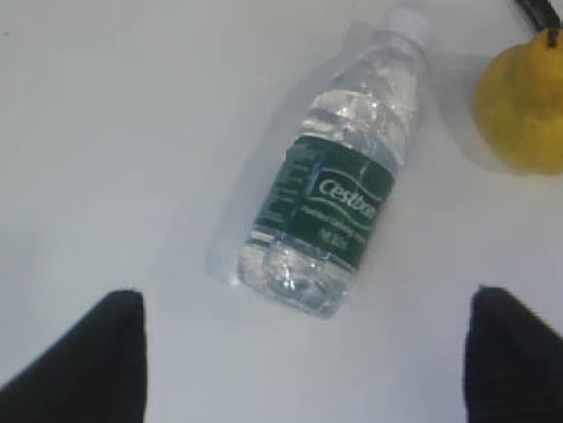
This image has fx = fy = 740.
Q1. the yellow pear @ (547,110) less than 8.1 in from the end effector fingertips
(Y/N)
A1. N.

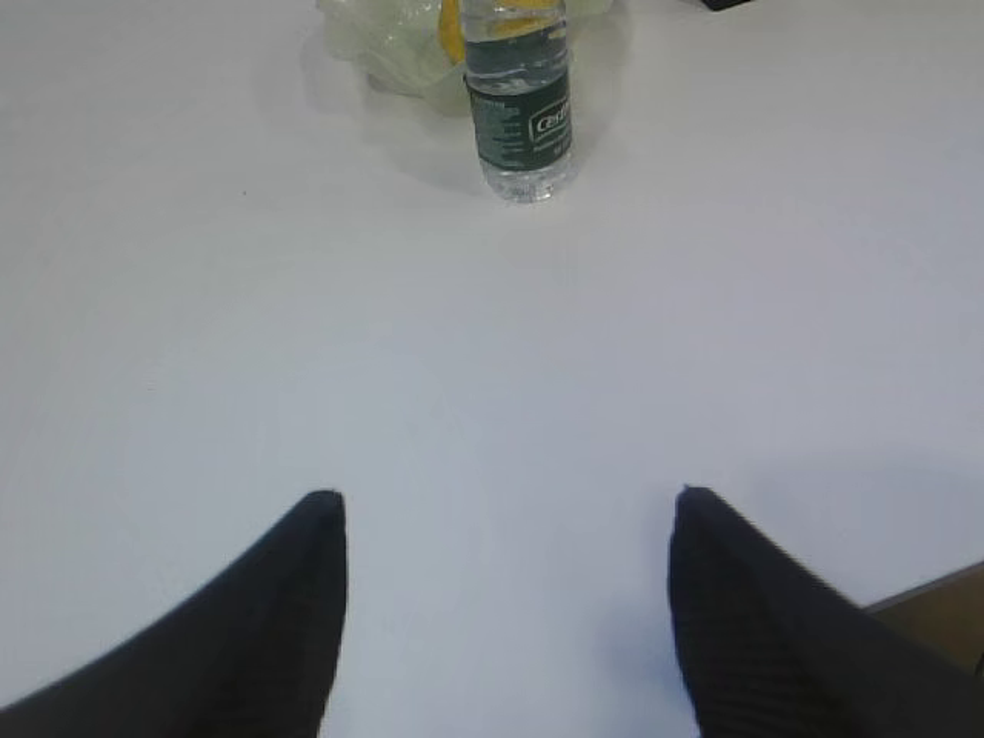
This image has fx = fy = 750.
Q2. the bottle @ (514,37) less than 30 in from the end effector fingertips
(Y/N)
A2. Y.

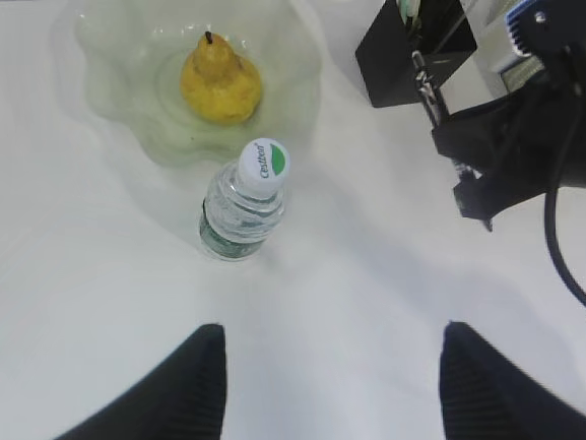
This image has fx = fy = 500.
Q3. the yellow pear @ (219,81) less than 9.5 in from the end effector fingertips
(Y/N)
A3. N.

